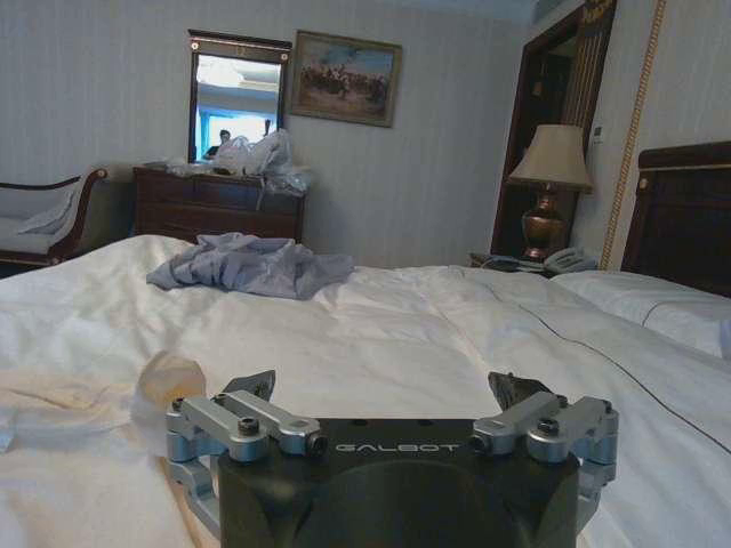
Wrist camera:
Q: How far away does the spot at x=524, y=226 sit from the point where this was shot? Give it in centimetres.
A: about 251.4 cm
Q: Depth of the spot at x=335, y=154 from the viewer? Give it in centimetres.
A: about 357.8 cm
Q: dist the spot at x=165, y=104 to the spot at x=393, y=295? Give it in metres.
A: about 2.967 m
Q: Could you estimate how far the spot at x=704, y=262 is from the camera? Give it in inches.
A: about 63.0 in
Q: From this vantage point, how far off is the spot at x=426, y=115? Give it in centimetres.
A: about 356.2 cm
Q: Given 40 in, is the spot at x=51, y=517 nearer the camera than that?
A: yes
